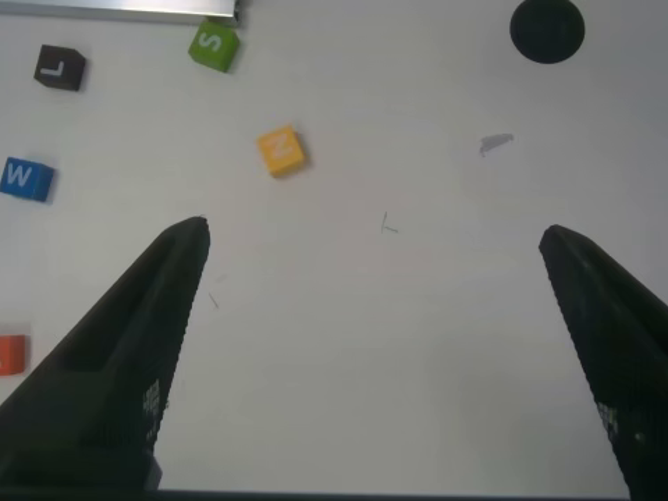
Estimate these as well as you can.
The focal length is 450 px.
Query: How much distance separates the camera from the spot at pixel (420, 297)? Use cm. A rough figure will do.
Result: 34 centimetres
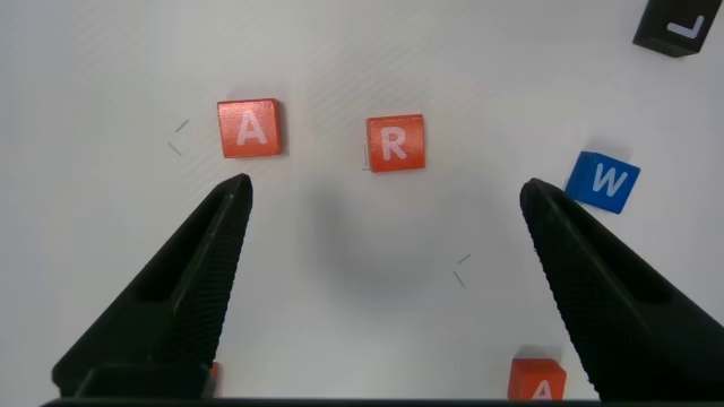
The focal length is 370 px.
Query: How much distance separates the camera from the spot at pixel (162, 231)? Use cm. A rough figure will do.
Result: 21 centimetres
